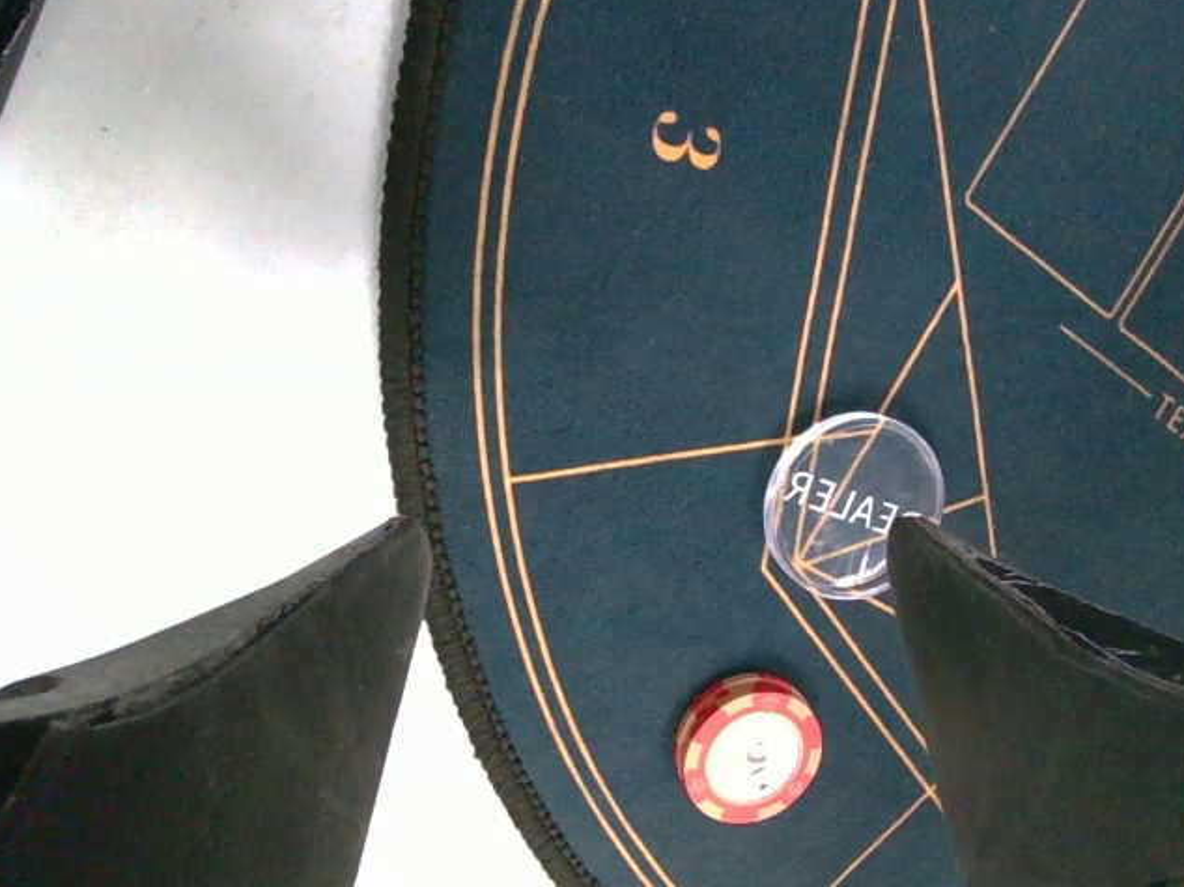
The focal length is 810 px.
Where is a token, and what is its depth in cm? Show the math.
Position in the image: (747, 729)
Opposite edges: (683, 781), (813, 716)
Size in pixels = √((813 - 683)² + (781 - 716)²) = 145 px
Actual size ≈ 3.9 cm
Distance = focal length × actual size / size in pixels = 810 × 3.9 / 145 = 21.8 cm
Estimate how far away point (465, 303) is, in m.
0.178
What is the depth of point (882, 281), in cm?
20.4
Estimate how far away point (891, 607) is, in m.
0.225
